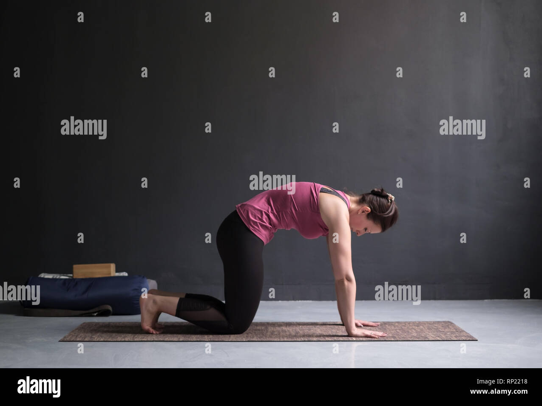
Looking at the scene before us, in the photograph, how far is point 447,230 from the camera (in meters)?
4.33

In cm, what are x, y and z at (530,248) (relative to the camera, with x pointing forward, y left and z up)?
(431, -205, -36)

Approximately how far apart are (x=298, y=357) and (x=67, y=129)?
117 inches

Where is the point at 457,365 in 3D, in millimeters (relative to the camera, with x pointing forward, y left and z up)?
(2100, -718, -629)

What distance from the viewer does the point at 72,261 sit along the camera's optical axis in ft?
14.0

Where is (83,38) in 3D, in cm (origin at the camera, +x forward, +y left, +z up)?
(435, 150, 132)

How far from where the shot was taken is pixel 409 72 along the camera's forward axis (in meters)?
4.37

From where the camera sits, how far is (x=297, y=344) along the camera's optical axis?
2.53 m

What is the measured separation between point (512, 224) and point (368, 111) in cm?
146

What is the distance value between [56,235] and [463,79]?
346 centimetres

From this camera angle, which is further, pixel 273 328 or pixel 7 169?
pixel 7 169

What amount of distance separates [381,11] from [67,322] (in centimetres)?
328

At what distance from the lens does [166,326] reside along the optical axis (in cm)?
300

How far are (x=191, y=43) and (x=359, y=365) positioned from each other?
311 centimetres

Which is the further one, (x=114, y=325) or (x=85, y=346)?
(x=114, y=325)

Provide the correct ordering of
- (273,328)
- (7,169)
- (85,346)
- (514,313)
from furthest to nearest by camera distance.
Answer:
(7,169) → (514,313) → (273,328) → (85,346)

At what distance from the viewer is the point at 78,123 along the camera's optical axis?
14.2 feet

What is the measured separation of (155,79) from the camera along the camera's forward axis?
4354 millimetres

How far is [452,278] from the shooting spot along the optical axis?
4.29 metres

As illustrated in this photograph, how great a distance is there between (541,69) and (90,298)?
3818 mm

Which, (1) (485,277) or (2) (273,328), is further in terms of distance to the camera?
(1) (485,277)

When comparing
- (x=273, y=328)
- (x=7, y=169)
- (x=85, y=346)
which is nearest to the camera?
(x=85, y=346)

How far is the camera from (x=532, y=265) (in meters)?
4.29
